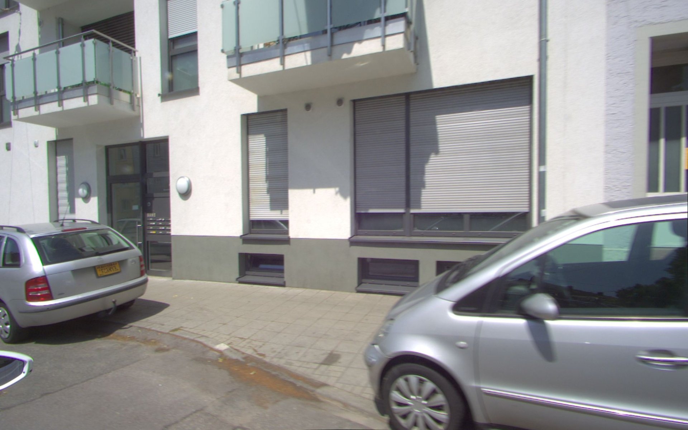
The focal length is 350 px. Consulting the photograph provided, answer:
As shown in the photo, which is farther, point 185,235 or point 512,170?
point 185,235

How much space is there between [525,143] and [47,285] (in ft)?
22.1

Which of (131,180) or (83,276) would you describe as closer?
(83,276)

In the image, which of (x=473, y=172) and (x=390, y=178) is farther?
(x=390, y=178)

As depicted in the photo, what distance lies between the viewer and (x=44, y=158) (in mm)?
9530

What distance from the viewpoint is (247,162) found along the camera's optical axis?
7260 millimetres

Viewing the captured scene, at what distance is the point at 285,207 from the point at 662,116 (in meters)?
6.16

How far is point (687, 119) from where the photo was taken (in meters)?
5.04

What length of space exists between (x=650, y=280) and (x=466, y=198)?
309 centimetres

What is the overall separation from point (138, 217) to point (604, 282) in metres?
10.7

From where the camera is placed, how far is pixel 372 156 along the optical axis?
6.29m

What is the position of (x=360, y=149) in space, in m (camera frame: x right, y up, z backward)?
(0.29, 1.25, -6.35)

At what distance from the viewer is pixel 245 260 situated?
7347 millimetres

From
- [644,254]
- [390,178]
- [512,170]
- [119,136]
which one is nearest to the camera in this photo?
[644,254]

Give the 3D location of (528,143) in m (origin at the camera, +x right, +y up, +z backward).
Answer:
(2.80, 1.14, -5.35)

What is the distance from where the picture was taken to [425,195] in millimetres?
5928

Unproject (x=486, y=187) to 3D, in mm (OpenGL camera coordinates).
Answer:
(2246, 512, -5572)

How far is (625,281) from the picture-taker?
304cm

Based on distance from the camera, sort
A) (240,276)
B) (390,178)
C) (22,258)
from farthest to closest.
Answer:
(240,276)
(390,178)
(22,258)

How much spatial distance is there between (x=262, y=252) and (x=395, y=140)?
3.26 m

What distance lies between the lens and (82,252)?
5.21 metres

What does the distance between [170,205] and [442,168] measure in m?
6.15

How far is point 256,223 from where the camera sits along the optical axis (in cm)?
748
